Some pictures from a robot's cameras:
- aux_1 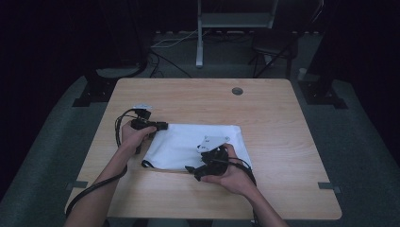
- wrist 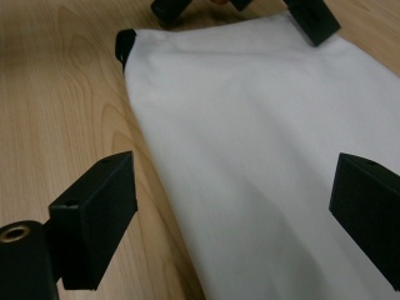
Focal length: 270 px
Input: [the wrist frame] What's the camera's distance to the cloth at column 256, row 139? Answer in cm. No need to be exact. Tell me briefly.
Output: Approximately 15 cm.
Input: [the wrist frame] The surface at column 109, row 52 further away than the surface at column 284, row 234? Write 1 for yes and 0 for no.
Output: 1
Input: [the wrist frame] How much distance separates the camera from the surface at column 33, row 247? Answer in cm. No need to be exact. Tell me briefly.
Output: Maybe 6 cm.
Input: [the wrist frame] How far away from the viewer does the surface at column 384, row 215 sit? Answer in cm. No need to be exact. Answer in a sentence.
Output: I'd say 7 cm.
